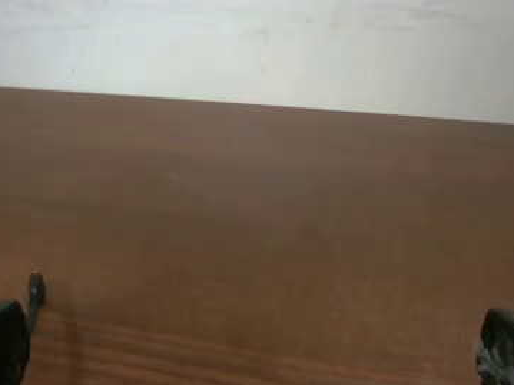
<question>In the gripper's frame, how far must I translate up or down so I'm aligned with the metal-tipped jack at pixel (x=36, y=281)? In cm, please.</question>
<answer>14.6 cm down</answer>
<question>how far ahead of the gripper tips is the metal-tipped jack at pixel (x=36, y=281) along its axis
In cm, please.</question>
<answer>About 19.7 cm</answer>
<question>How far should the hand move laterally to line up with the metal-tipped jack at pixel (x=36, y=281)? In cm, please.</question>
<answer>16.1 cm to the left</answer>
